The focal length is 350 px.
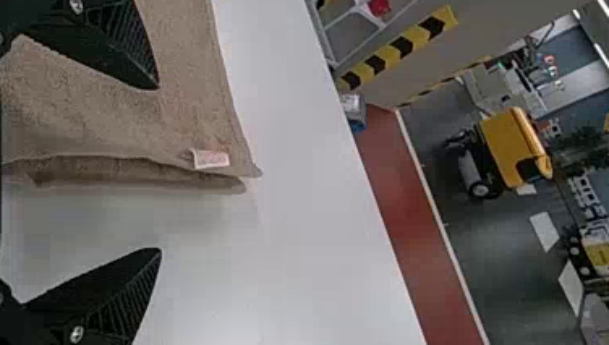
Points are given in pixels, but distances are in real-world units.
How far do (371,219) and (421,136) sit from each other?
10.267ft

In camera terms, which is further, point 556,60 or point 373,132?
point 556,60

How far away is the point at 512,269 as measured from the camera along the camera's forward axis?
3.887 meters

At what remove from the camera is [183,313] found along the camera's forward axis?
0.728 feet

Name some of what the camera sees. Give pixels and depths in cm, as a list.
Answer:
- label (211, 161): 24.4 cm

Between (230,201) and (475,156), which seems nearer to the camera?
(230,201)

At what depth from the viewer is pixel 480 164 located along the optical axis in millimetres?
3793

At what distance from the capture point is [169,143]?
23.6 cm

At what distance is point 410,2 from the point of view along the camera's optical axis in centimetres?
201.9

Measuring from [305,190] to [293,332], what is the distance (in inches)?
5.35

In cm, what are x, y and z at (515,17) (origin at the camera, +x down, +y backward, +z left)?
(-90.7, -205.3, -123.1)

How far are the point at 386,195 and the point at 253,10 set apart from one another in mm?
2024

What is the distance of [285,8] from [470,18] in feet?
6.072

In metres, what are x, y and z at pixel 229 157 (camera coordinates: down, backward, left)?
(-0.011, -0.265, 0.057)

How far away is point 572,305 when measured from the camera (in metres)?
5.452

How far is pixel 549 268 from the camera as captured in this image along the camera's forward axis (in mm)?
5373

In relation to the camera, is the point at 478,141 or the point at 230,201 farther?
the point at 478,141

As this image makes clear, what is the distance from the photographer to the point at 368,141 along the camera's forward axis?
8.035ft
